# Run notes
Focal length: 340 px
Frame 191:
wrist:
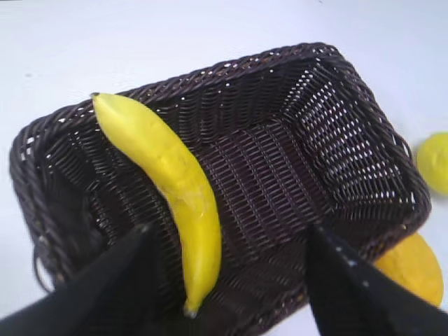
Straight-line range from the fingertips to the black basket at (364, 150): 22.0 cm.
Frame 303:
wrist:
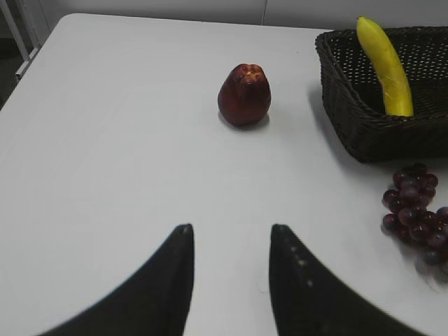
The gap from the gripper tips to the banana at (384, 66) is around 38.6 cm.
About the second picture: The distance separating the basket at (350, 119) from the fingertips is 32.3 cm.
